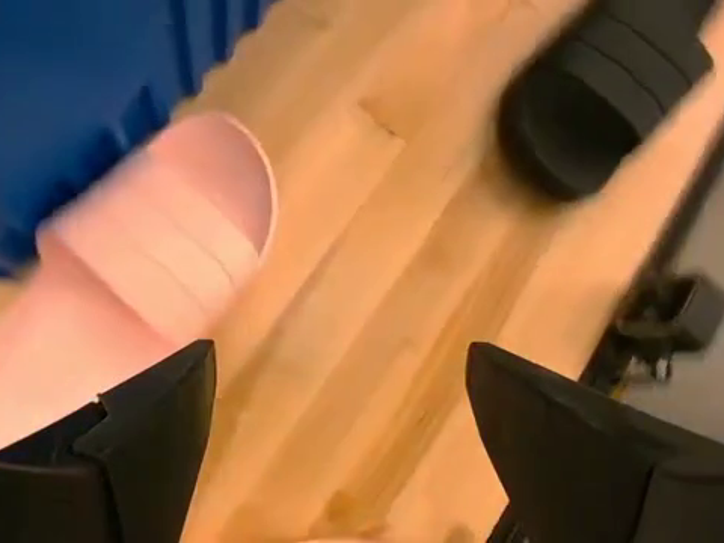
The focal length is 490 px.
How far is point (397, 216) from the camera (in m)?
0.327
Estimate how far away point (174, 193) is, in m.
0.255
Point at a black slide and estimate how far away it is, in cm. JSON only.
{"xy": [598, 91], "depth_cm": 30.2}
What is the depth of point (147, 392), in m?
0.077
